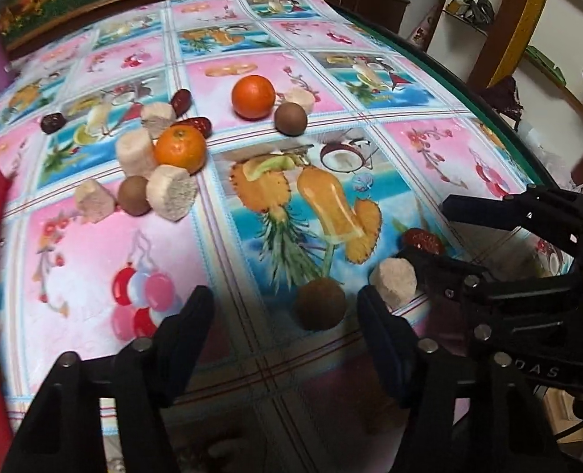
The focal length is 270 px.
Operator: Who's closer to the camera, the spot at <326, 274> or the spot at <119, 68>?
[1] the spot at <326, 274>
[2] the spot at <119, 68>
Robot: [1]
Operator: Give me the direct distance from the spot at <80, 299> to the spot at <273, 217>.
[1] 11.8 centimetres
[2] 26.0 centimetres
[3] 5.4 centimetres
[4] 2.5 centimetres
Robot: [1]
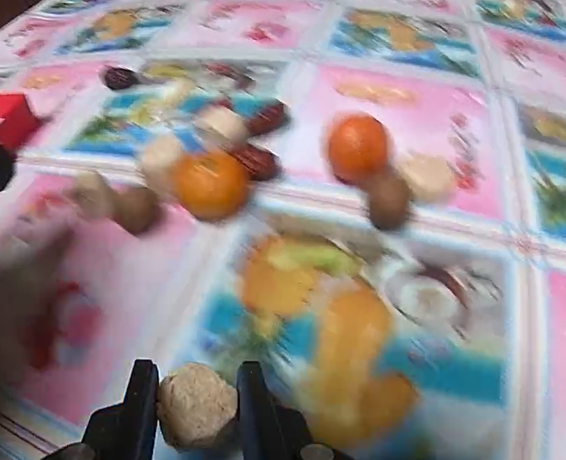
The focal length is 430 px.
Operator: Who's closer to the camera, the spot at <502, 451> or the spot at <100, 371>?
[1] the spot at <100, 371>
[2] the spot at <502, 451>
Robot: [2]
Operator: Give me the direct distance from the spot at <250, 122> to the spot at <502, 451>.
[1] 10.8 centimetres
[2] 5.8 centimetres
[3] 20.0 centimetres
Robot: [3]
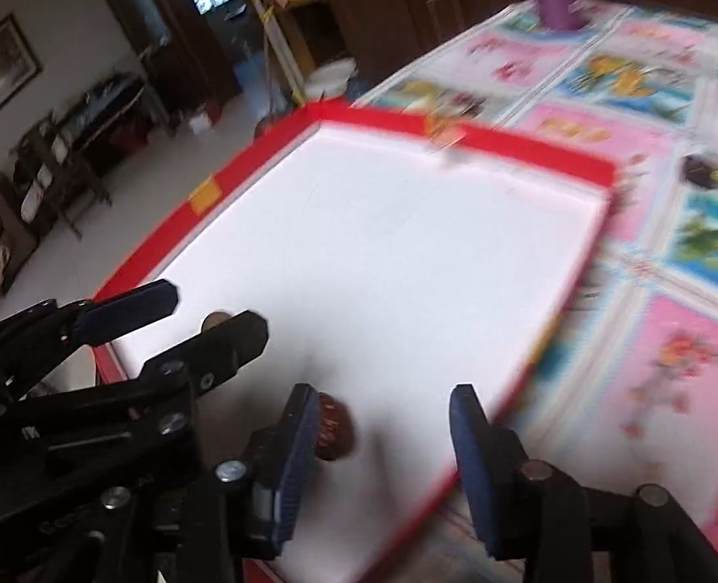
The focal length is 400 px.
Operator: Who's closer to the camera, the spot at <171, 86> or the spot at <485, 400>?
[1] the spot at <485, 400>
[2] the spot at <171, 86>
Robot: [1]
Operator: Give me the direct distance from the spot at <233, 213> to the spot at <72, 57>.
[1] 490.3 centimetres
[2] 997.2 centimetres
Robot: [1]
